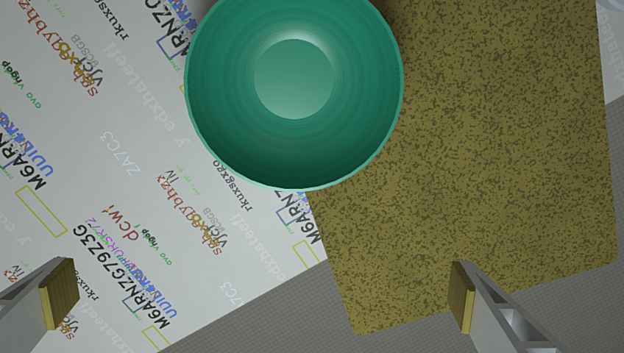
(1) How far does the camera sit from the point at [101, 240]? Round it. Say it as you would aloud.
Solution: fifty centimetres
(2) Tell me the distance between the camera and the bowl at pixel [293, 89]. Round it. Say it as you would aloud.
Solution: forty-five centimetres
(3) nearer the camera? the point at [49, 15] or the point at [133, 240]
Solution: the point at [49, 15]
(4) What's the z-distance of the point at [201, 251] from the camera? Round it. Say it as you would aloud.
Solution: fifty-one centimetres
